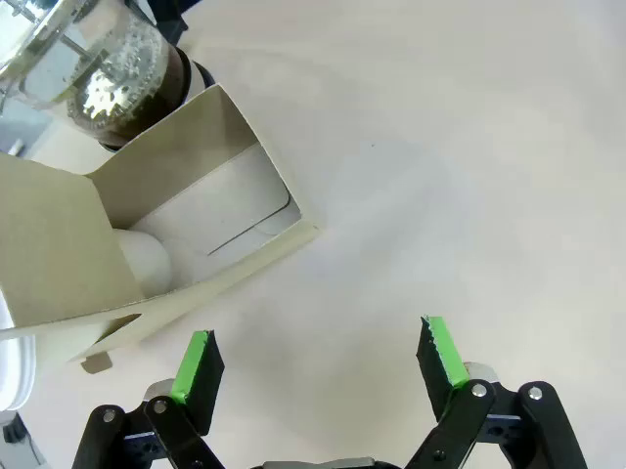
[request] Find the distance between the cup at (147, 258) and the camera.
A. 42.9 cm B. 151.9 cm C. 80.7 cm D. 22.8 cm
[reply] D
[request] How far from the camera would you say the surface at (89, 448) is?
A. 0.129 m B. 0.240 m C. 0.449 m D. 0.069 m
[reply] D
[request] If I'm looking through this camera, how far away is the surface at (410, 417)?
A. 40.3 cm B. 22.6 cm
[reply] B
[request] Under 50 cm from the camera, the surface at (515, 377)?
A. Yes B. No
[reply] A
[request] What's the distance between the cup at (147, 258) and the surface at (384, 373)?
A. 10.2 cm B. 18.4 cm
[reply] B
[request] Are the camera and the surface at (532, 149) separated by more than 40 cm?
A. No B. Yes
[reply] A
